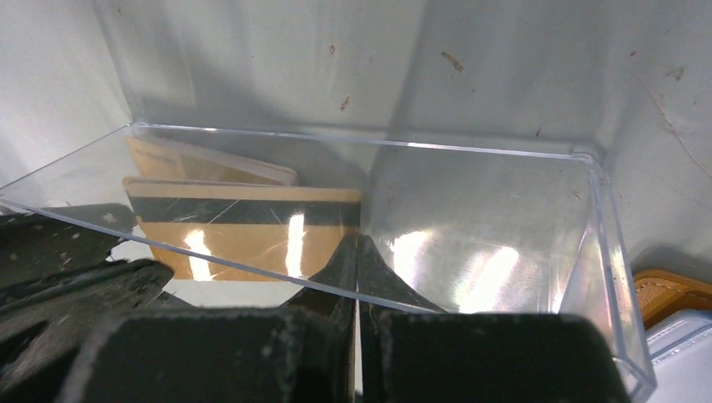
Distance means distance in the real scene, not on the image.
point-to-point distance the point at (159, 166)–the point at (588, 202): 17.0cm.
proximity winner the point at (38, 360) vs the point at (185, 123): The point at (38, 360).
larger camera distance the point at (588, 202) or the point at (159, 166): The point at (159, 166).
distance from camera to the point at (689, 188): 9.2cm.
